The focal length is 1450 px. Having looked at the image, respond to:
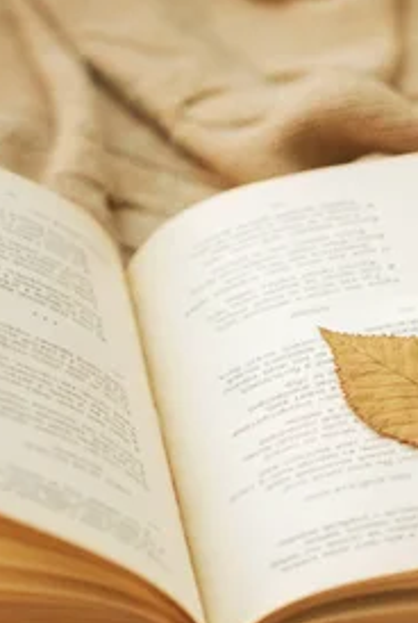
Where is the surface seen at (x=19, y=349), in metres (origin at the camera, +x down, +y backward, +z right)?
(0.02, -0.63, -0.08)

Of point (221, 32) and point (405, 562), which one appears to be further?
point (221, 32)

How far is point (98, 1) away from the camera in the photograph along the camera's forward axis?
99 cm

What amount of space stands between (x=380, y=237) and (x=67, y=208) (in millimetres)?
158

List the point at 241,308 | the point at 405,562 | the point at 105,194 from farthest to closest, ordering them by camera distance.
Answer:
the point at 105,194, the point at 241,308, the point at 405,562

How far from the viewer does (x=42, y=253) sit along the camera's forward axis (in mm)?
696

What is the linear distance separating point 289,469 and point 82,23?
1.43 feet

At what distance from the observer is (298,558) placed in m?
0.60

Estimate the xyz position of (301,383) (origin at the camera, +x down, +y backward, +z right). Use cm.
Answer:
(3, -66, 4)

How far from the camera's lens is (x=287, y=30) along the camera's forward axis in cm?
98

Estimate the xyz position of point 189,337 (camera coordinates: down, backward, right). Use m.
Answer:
(0.01, -0.70, -0.01)

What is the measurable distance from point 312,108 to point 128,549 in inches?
14.2

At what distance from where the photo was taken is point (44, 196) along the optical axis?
73 centimetres

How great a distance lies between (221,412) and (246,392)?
2 centimetres

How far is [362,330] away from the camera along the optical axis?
68cm

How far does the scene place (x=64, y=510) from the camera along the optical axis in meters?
0.57

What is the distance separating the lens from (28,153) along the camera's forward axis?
0.88 metres

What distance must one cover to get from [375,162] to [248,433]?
0.61ft

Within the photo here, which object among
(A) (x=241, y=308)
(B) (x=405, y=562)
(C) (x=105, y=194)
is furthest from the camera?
(C) (x=105, y=194)

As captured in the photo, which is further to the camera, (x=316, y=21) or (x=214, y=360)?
(x=316, y=21)

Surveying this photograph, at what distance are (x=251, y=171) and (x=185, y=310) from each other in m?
0.17

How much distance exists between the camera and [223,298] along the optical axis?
2.32 ft

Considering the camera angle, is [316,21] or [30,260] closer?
[30,260]
